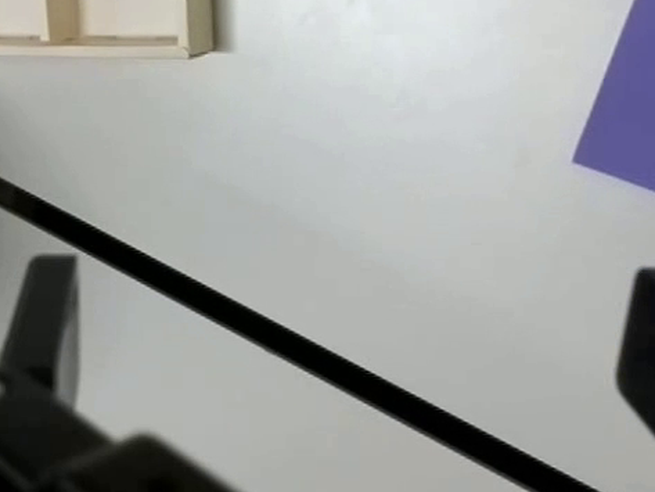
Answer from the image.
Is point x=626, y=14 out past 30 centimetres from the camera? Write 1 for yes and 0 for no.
1
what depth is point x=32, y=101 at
58.1 centimetres.
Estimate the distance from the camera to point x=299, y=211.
53.4 centimetres.
